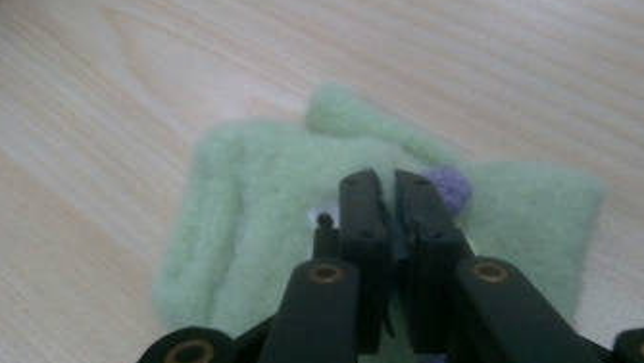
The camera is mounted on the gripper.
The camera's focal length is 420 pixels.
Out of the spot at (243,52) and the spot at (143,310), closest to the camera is the spot at (143,310).
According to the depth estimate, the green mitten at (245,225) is 4.8 in from the camera.
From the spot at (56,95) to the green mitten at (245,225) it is 4.4 in.
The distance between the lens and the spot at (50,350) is 5.4 in.
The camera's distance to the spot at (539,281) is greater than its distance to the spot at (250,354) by 1.4 in.
